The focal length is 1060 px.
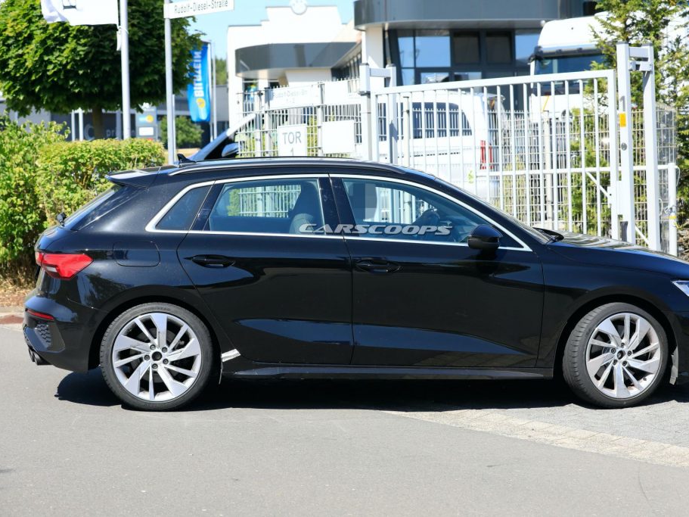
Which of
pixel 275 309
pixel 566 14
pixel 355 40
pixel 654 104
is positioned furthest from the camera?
pixel 355 40

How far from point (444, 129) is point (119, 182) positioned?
6185mm

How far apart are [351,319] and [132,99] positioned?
48.3ft

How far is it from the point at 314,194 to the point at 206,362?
126cm

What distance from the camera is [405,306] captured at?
6.60 metres

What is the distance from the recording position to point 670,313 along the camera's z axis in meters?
6.72

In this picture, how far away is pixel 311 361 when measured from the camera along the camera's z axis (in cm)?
662

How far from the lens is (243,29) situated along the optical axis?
57784mm

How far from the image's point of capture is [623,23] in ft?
43.3

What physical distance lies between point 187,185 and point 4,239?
621 centimetres

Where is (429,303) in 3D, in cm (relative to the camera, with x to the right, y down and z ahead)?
(53, 28, 660)

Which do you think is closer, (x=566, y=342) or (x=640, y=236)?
(x=566, y=342)

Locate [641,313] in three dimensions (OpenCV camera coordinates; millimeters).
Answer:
(1895, 352, 6705)

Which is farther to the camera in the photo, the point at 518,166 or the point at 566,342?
the point at 518,166

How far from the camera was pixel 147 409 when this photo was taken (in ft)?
22.0

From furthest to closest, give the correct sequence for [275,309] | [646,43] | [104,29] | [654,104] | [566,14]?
1. [566,14]
2. [104,29]
3. [646,43]
4. [654,104]
5. [275,309]

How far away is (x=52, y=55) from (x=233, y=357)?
14.1 m

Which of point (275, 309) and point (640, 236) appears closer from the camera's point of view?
point (275, 309)

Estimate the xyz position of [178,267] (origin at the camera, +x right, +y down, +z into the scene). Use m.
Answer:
(-1.02, 0.06, 6.56)

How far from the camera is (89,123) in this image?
211ft

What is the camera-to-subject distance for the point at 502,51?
33.1 m

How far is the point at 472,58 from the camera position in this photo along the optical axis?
3294 centimetres

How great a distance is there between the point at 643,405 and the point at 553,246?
1.22m
